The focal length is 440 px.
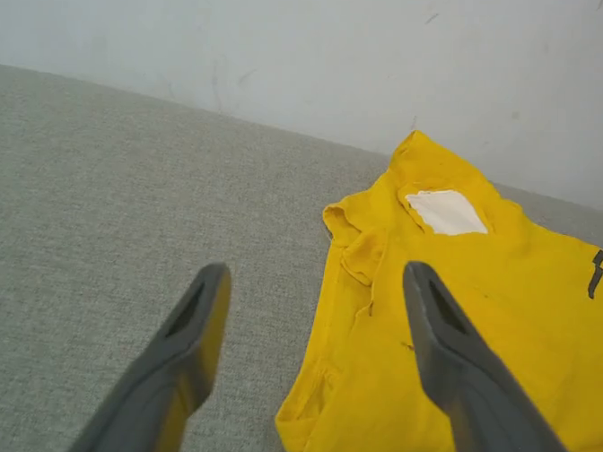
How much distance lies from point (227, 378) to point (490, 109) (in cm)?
50.8

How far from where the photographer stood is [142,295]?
0.797 ft

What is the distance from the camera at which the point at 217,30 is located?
1.787ft

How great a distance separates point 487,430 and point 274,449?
155mm

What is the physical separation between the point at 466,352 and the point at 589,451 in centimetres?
20.5

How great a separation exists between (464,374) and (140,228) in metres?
0.245

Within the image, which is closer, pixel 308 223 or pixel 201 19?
pixel 308 223

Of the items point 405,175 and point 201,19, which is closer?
point 405,175

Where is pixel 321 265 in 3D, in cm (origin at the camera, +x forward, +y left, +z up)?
(28.8, -1.3, -2.6)

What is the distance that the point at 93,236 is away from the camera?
269 mm

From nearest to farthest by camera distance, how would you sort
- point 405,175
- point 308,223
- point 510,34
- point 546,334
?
point 546,334 → point 308,223 → point 405,175 → point 510,34

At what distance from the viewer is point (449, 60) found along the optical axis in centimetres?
53.4

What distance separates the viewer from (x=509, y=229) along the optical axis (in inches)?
14.07

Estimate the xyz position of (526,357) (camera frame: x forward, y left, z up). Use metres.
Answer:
(0.244, -0.126, -0.075)

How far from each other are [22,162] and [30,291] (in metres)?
0.124

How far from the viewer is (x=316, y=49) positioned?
1.791ft

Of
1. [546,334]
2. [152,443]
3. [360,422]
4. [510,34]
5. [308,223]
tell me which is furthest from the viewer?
[510,34]

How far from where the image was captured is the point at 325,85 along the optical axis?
574 mm

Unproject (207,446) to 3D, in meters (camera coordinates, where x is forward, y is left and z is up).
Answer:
(0.195, 0.040, -0.094)

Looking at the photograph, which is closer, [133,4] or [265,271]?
[265,271]

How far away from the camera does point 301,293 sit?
10.43 inches

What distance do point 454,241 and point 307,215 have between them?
4.53 inches

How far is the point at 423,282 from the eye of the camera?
9.5cm
